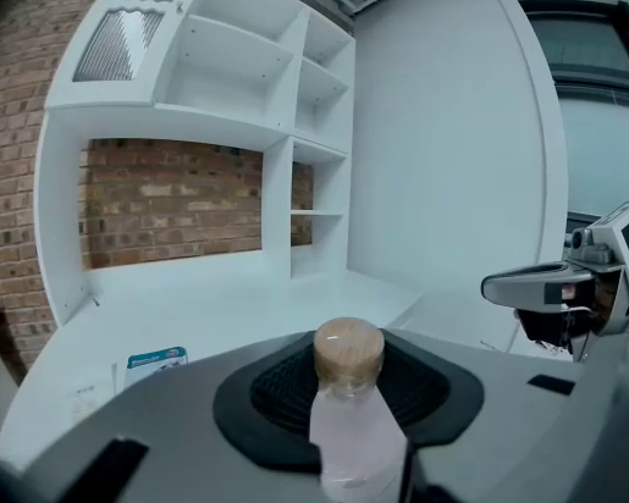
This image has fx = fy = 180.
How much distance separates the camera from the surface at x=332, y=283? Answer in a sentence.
The surface at x=332, y=283 appears at a camera distance of 65.1 cm.
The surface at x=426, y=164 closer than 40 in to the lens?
Yes
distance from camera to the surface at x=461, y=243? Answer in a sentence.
The z-distance from the camera to the surface at x=461, y=243 is 63.0 cm.
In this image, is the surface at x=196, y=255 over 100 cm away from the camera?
No
